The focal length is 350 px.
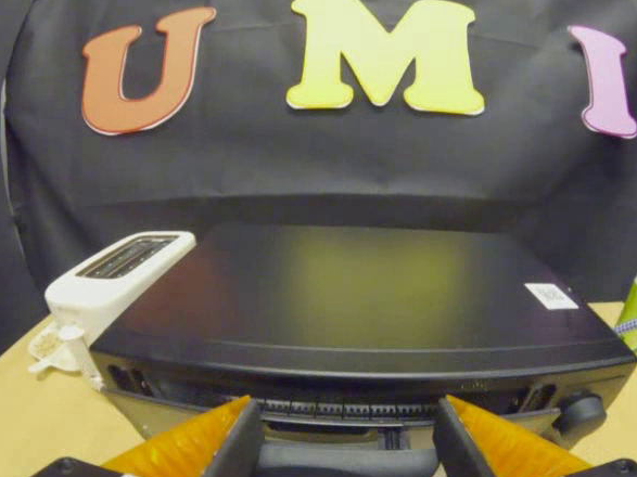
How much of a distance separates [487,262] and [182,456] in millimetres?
269

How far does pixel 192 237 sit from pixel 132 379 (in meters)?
0.31

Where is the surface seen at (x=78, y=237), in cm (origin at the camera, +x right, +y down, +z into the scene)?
(-53.6, -1.8, 64.0)

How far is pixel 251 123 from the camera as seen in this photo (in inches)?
22.58

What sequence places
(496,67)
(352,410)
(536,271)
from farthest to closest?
(496,67) → (536,271) → (352,410)

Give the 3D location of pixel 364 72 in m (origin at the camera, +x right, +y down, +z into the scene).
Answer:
(0.071, -0.340, 0.546)

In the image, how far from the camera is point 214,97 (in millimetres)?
565

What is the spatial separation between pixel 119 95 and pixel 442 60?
0.62 m

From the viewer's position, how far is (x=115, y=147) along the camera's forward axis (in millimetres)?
589

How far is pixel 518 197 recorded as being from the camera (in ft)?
1.87

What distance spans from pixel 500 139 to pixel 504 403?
56.0 centimetres

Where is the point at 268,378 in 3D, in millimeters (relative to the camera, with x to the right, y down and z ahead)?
(-24, 73, 148)

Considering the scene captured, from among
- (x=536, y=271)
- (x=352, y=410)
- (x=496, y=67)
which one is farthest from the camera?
(x=496, y=67)

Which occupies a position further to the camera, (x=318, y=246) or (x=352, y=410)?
(x=318, y=246)

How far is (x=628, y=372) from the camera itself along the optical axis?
12.7 centimetres

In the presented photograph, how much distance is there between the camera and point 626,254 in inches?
22.48

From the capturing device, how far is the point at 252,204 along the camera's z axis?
0.60 m

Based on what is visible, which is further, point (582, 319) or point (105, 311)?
point (105, 311)

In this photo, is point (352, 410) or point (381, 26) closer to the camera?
point (352, 410)

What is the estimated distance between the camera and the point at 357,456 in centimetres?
11.4

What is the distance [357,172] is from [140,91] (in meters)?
0.47

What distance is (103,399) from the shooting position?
0.32 m

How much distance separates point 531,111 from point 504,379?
614 mm
